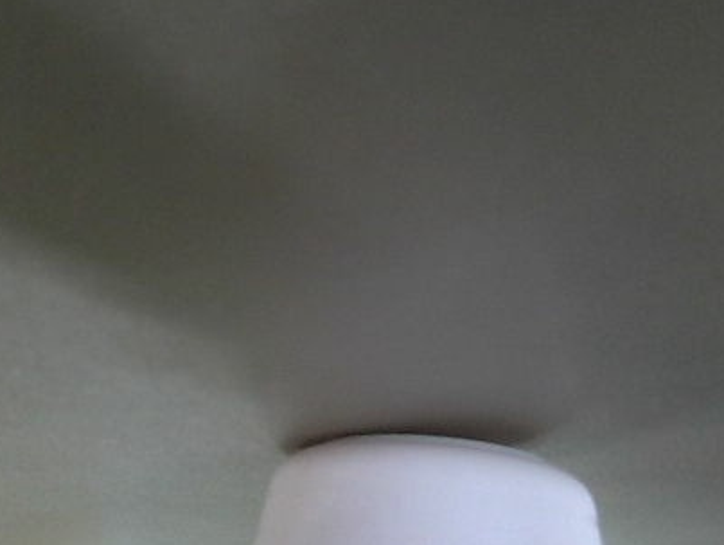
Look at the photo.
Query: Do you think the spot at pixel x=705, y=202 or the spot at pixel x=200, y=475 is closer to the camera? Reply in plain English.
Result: Comparing the spot at pixel x=705, y=202 with the spot at pixel x=200, y=475, the nearer to the camera is the spot at pixel x=705, y=202.
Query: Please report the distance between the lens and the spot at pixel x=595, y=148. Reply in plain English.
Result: Relative to the camera, the spot at pixel x=595, y=148 sits at a depth of 2.3 inches.
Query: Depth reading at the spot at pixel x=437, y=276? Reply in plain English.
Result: The range from the camera to the spot at pixel x=437, y=276 is 3.1 inches.
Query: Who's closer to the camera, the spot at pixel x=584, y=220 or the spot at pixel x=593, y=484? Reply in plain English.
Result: Of the spot at pixel x=584, y=220 and the spot at pixel x=593, y=484, nearest the camera position is the spot at pixel x=584, y=220.
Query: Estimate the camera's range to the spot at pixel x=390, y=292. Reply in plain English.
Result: The camera depth at the spot at pixel x=390, y=292 is 3.2 inches.
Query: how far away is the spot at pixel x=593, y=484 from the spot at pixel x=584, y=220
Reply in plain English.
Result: The 3D distance between the spot at pixel x=584, y=220 and the spot at pixel x=593, y=484 comes to 5.2 inches.
